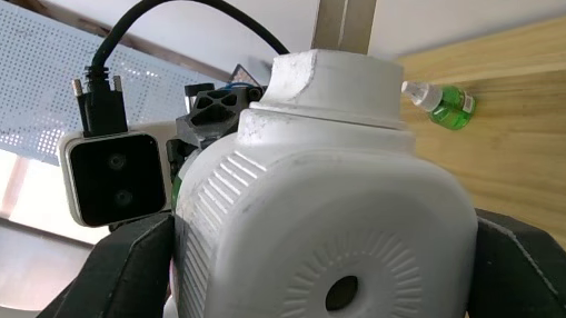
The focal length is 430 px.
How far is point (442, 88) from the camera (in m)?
0.461
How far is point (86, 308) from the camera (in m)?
0.065
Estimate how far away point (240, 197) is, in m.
0.076
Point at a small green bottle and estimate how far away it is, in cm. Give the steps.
Position in the image: (449, 108)
Opposite edges: (429, 116), (444, 86)
Size in pixels = sqrt((444 - 429)^2 + (116 - 86)^2) = 34 px
Real size: about 3.5 cm
Depth = focal length * real size / size in pixels = 430 * 3.5 / 34 = 44.3 cm
